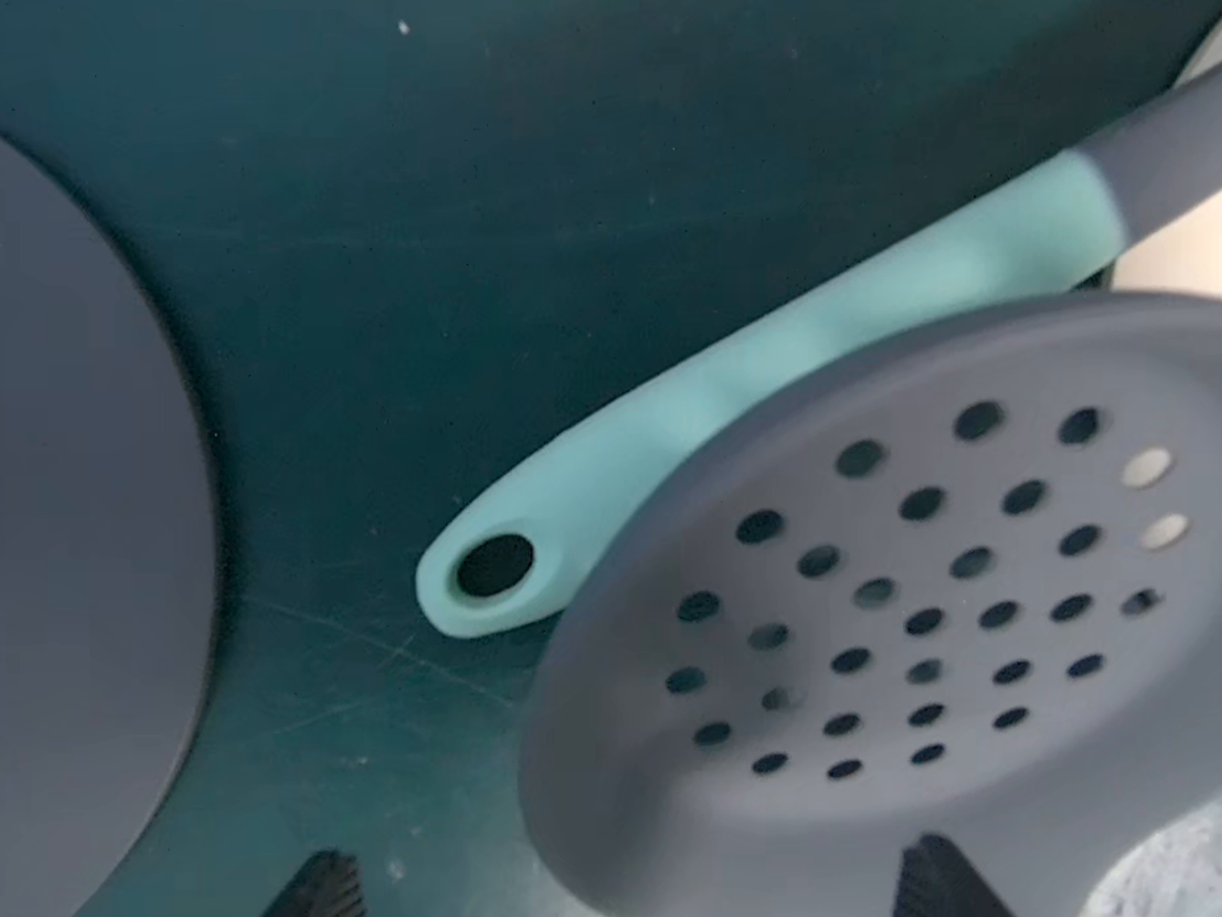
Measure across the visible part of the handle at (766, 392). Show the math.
Physical span ≈ 11.1 cm
Edges: (421, 609), (1103, 181)
Apparent span = √((1103 − 421)² + (609 − 181)²) = 805 px
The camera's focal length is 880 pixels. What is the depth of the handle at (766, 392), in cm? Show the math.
Distance = focal length × physical span / apparent span = 880 × 11.1 / 805 = 12.1 cm
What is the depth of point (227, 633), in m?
0.141
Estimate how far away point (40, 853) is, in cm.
13.9
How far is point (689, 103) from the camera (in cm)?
13.7
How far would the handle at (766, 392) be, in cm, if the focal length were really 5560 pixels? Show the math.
Distance = focal length × physical span / apparent span = 5560 × 11.1 / 805 = 76.7 cm
